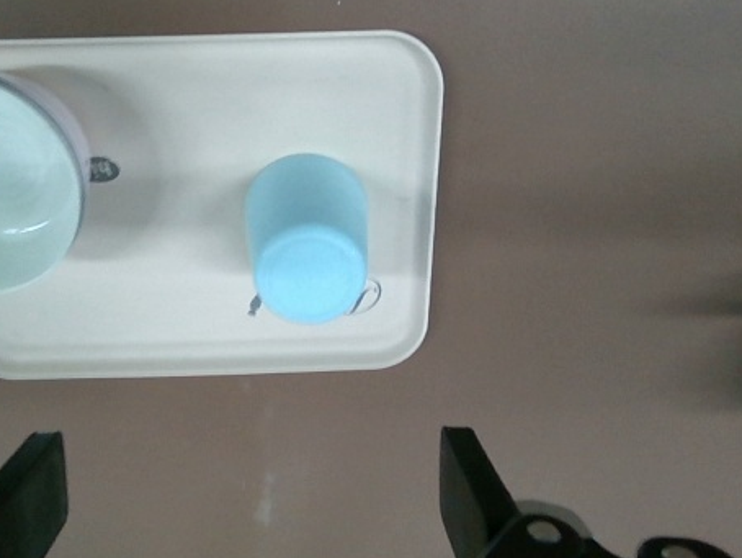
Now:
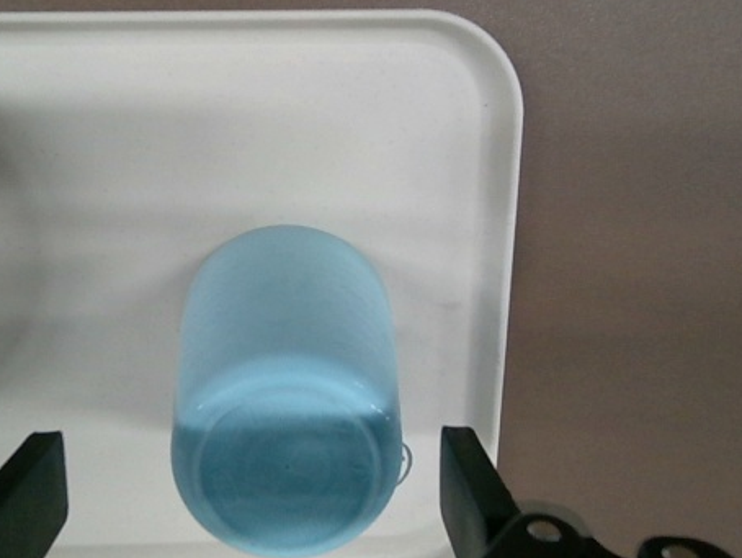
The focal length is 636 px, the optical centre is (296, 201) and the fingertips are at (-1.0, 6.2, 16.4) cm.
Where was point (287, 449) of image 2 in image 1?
[309, 270]
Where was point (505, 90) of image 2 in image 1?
[433, 75]
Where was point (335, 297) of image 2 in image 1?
[333, 194]
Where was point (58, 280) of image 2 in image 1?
[170, 187]
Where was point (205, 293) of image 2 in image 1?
[260, 194]
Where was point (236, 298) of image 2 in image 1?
[279, 196]
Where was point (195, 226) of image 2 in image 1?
[251, 155]
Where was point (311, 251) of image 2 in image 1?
[319, 167]
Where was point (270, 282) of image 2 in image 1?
[297, 187]
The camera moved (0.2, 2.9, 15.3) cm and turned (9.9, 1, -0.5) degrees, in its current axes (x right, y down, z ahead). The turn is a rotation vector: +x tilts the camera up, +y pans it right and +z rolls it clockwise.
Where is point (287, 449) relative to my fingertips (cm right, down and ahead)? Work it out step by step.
In image 1: (309, 270)
Lens distortion: small
Corrected for the turn = (309, 270) rotated by (-9.9, -1, 0.5) degrees = (297, 385)
Parallax in y = 385 - 449 = -64 px
Pixels from centre = 385 - 201 = 184 px
Depth = (focal length * move down - pixels from centre * move ahead) / parallax = (636 * 2.9 - 184 * 15.3) / (-64) = (1844.4 - 2815.2) / (-64) = -970.8 / (-64) = 15.2 cm
Right of the camera = (x - centre x) * depth / focal length = (287 - 296) * 15.2 / 636 = -0.2 cm
Down from the camera = (y - centre y) * depth / focal length = (449 - 201) * 15.2 / 636 = 5.9 cm
Offset = (right, down, depth) - fingertips = (-0.2, 5.9, 15.2) - (-1.0, 6.2, 16.4) = (0.8, -0.3, -1.2) cm
Between the fingers? yes
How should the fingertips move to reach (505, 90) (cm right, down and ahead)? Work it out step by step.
In image 1: (433, 75)
Lens distortion: small
Corrected for the turn = (433, 75) rotated by (-9.9, -1, 0.5) degrees = (420, 188)
Parallax in y = 188 - 90 = 98 px
Pixels from centre = 188 - 201 = -13 px
Depth = (focal length * move down - pixels from centre * move ahead) / parallax = (636 * 2.9 - (-13) * 15.3) / 98 = (1844.4 - (-198.9)) / 98 = 2043.3 / 98 = 20.8 cm
Right of the camera = (x - centre x) * depth / focal length = (505 - 296) * 20.8 / 636 = 6.8 cm
Down from the camera = (y - centre y) * depth / focal length = (90 - 201) * 20.8 / 636 = -3.6 cm
Offset = (right, down, depth) - fingertips = (6.8, -3.6, 20.8) - (-1.0, 6.2, 16.4) = (7.8, -9.8, 4.4) cm
Between the fingers? no
